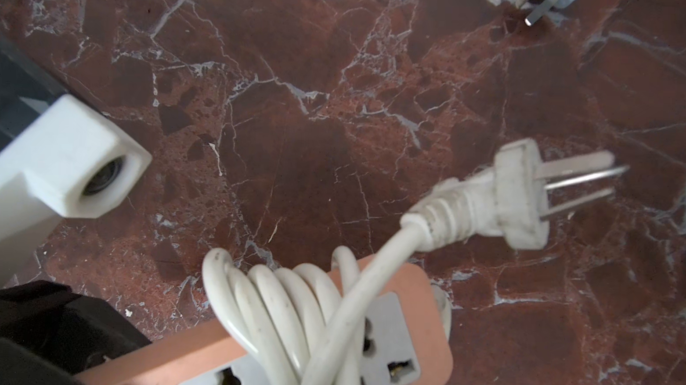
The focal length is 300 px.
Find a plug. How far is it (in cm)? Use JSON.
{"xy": [494, 204], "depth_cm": 9.3}
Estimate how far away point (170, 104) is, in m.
0.24
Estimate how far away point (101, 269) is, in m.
0.24
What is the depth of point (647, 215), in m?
0.20
